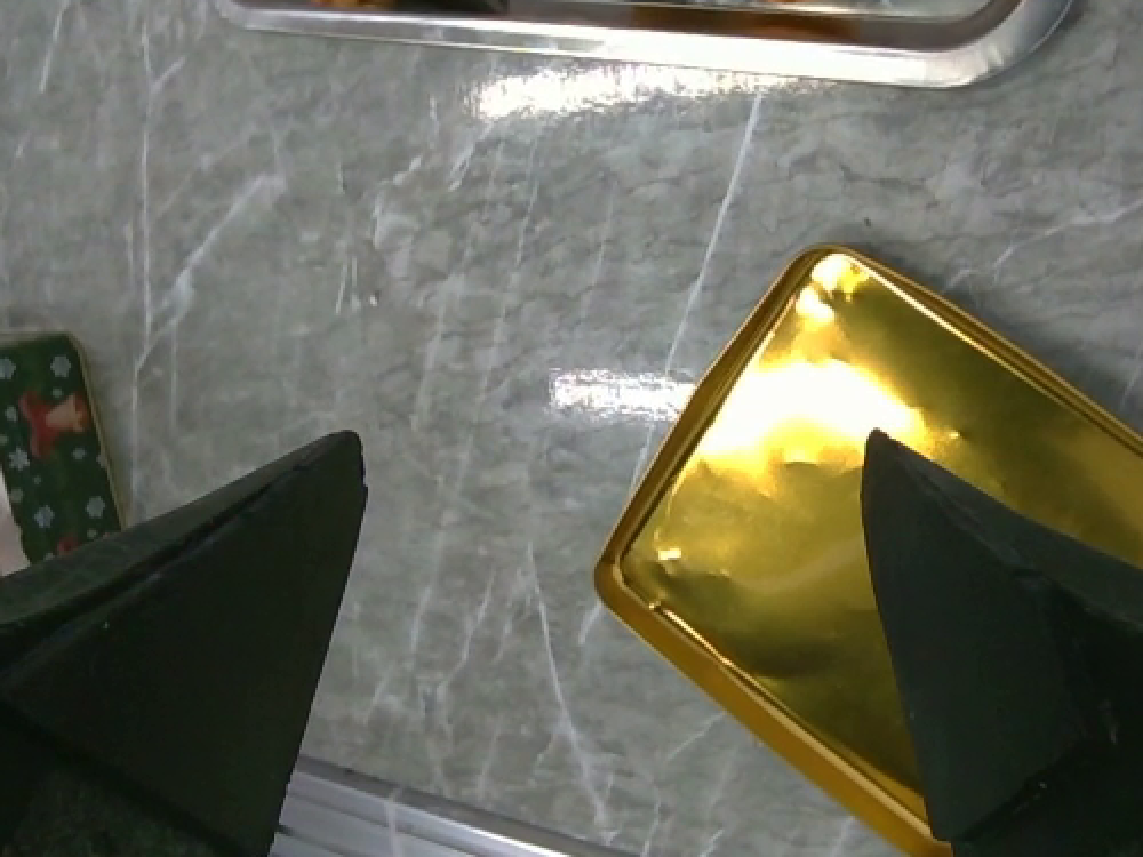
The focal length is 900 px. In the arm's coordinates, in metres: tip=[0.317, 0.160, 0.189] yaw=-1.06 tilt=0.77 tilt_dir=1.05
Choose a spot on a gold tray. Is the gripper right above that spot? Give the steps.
Gold tray: at (730, 565)
Spot straight below the gripper: (857, 293)
Gap right in the image: about -0.042 m
Gap up in the image: about -0.110 m
Image right, in the arm's axes = (cos(yaw), sin(yaw)) = (cos(-1.06), sin(-1.06)) = (0.489, -0.872)
Image up, in the arm's axes = (-sin(yaw), cos(yaw)) = (0.872, 0.489)
Move = gap right * image right + gap up * image up = -0.042 * (0.489, -0.872) + (-0.110) * (0.872, 0.489) = (-0.116, -0.017) m
New position = tip + move = (0.317, 0.160) + (-0.116, -0.017) = (0.201, 0.143) m
Distance to move = sqrt((-0.116)^2 + (-0.017)^2) = 0.117 m
Lined up (within 0.02 m)? 0.117 >= 0.02, so no
